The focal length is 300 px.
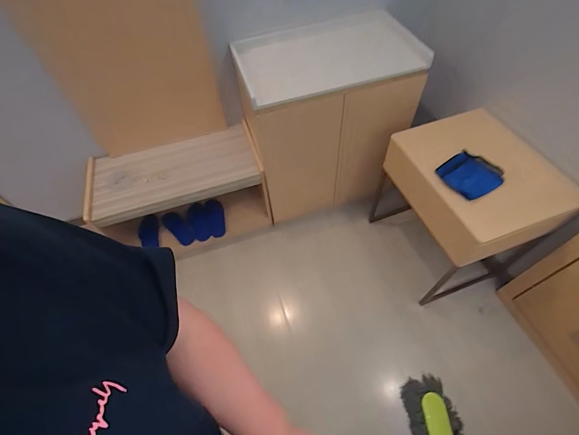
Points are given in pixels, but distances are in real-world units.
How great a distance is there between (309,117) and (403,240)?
2.645 ft

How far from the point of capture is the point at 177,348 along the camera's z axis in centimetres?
39.1

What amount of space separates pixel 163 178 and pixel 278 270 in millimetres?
750

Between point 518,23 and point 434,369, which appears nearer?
point 518,23

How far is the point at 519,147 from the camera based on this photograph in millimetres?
1035

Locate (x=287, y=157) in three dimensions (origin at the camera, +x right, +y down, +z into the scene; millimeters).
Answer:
(-10, -278, 1396)

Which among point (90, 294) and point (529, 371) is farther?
point (529, 371)

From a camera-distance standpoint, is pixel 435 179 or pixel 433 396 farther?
pixel 433 396

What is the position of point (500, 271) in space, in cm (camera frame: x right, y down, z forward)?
(99.0, 25.2, 141.2)

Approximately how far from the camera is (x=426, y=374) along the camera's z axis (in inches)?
50.41

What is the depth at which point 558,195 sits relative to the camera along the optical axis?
37.85 inches

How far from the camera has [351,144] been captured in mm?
1369

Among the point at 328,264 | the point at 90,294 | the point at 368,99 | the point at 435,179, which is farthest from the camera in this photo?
the point at 328,264

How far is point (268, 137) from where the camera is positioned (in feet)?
4.21

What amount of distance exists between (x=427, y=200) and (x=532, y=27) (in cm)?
72.0

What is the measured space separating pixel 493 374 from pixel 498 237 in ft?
2.20

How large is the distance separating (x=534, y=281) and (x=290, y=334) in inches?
43.19

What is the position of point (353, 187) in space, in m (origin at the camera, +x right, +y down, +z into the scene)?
(0.331, -0.154, 1.558)

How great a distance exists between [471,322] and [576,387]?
1.265 feet

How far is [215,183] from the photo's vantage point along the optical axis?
1384mm

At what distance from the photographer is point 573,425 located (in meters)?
1.08

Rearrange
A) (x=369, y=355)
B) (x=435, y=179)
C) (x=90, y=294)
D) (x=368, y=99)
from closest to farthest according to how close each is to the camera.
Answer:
(x=90, y=294) → (x=435, y=179) → (x=368, y=99) → (x=369, y=355)

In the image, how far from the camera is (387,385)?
50.40 inches
